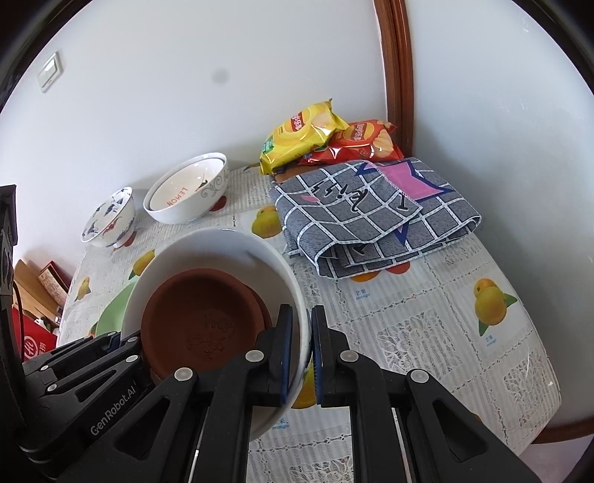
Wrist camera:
Is the spot at pixel column 463, row 245 nearer the camera than the spot at pixel column 461, row 136, or is it the reverse?
the spot at pixel column 463, row 245
Need depth of the spot at pixel column 170, row 216 from the camera. (Unit: mm)
355 mm
I need to know if the spot at pixel column 298, row 450 is closer than 310 mm to the camera.
yep
What depth would a depth sensor at the camera report for the spot at pixel column 450, row 117? (Unit: mm)
345 mm
What depth would a depth sensor at the camera report for the spot at pixel column 178, row 289? (Unit: mm)
117 mm
Depth to the spot at pixel column 112, row 184, please. (Unit: mm)
435 mm
